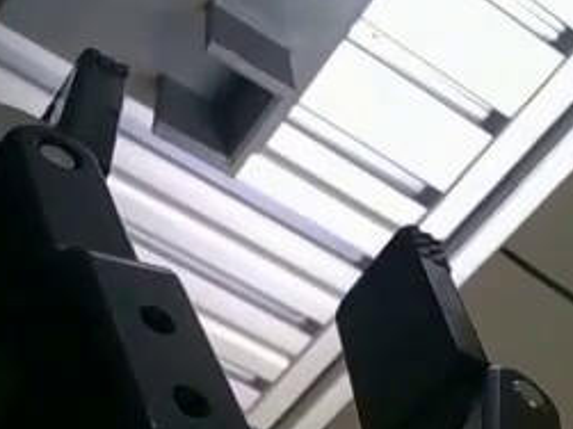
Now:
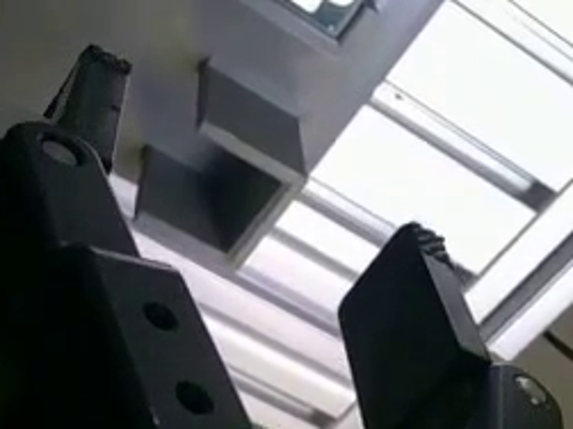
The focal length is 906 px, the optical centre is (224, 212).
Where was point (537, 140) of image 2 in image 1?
[492, 72]
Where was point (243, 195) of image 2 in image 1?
[242, 111]
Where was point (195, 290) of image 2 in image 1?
[201, 206]
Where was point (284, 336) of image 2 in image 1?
[276, 247]
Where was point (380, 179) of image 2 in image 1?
[359, 107]
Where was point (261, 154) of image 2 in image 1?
[258, 70]
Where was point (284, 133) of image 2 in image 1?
[277, 60]
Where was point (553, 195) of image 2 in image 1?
[507, 121]
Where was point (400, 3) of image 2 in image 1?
out of view
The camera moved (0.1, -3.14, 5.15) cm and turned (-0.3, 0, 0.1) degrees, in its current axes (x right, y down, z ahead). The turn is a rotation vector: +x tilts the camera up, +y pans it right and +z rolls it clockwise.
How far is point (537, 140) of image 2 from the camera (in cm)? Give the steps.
Match in image 1: (492, 72)
Lens distortion: small
Corrected for the turn = (492, 72) rotated by (0.3, 0, -0.1) degrees = (492, 67)
Disparity in y = 67 - 140 = -73 px
Pixels from centre = 67 - 212 = -145 px
Depth = (focal length · move down - pixels from centre · move ahead) / disparity = (906 · (-3.14) - (-145) · 5.15) / (-73) = (-2844.84 - (-746.75)) / (-73) = -2098.09 / (-73) = 28.7 cm
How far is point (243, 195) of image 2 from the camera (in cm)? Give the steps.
Match in image 1: (242, 111)
Lens distortion: small
Corrected for the turn = (242, 111) rotated by (0.3, 0, -0.1) degrees = (242, 106)
Disparity in y = 106 - 195 = -89 px
Pixels from centre = 106 - 212 = -106 px
Depth = (focal length · move down - pixels from centre · move ahead) / disparity = (906 · (-3.14) - (-106) · 5.15) / (-89) = (-2844.84 - (-545.9)) / (-89) = -2298.94 / (-89) = 25.8 cm
